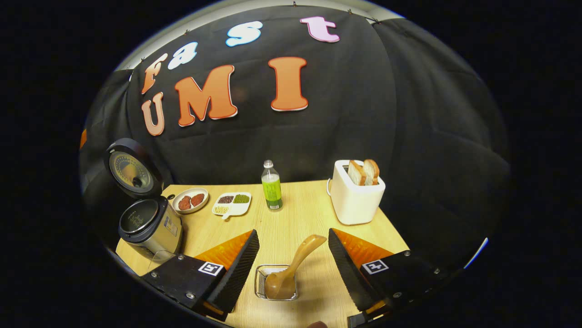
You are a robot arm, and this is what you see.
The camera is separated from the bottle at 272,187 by 0.46 m.
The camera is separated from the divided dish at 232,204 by 0.54 m.
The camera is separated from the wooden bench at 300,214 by 0.49 m.
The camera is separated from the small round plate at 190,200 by 0.56 m.
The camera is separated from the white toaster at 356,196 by 0.35 m.
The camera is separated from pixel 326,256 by 0.31 m.
